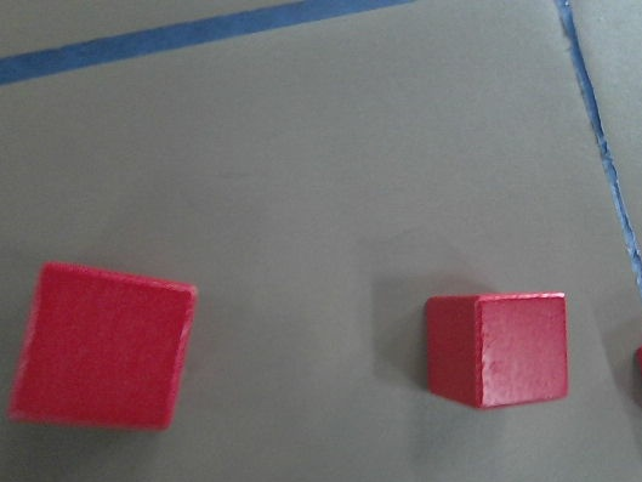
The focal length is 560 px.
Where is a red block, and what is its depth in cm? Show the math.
Pixel: (106, 340)
Opposite edges: (90, 425), (116, 273)
Apparent size = √((116 - 90)² + (425 - 273)²) = 154 px
Actual size ≈ 5.4 cm
Depth = focal length · actual size / apparent size = 560 · 5.4 / 154 = 19.6 cm
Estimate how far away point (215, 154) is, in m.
0.253
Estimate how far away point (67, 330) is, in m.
0.195
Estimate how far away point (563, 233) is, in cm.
32.6
